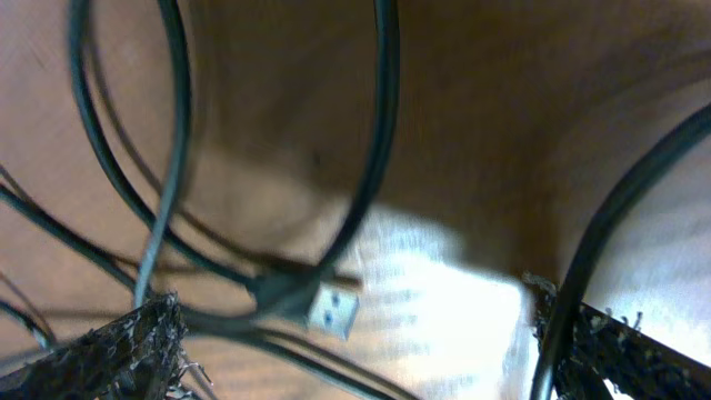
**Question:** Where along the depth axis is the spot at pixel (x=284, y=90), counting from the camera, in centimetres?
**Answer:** approx. 9.6 centimetres

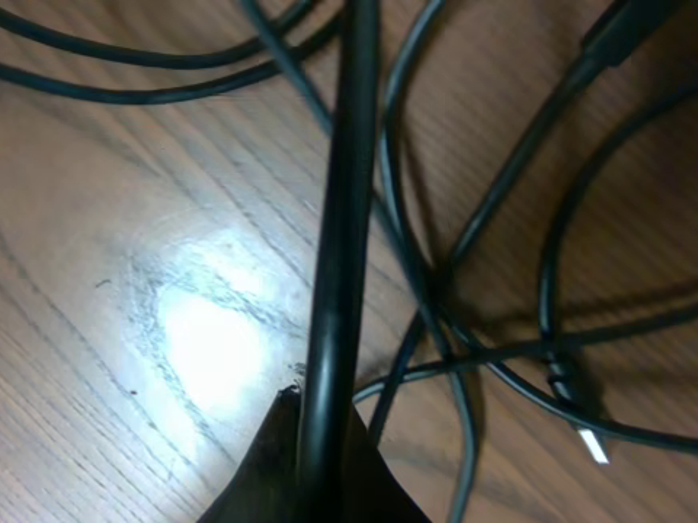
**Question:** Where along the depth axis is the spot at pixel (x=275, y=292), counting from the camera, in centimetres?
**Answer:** approx. 16.9 centimetres

